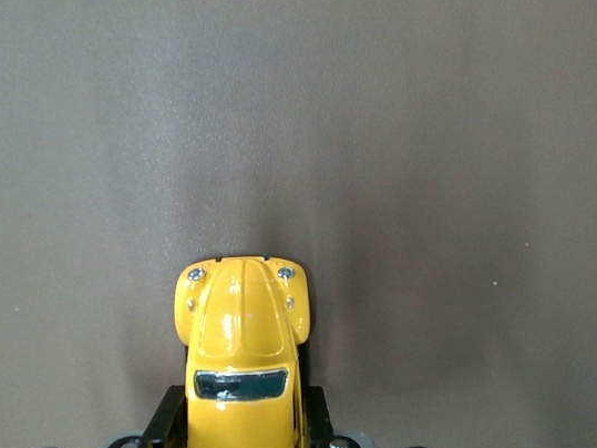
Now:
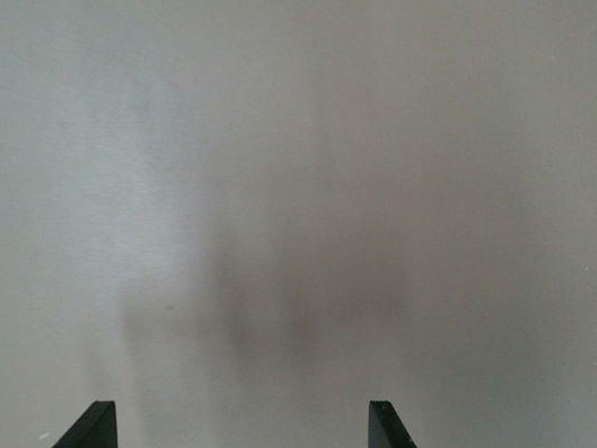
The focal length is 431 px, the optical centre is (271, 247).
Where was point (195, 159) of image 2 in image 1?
out of view
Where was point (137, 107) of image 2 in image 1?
out of view
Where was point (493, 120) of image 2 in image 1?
out of view
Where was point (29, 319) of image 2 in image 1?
out of view
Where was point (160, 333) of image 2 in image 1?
out of view
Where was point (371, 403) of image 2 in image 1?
on the gripper
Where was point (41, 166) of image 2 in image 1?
out of view
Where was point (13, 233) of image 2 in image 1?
out of view
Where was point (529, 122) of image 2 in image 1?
out of view
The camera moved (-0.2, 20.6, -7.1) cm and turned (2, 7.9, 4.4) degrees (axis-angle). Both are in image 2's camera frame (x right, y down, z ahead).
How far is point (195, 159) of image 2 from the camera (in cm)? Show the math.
Same point in image 1: out of view, so can't triangulate
Estimated depth ~ 23.7 cm
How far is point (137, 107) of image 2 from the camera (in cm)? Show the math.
Same point in image 1: out of view, so can't triangulate
Estimated depth ~ 23.2 cm
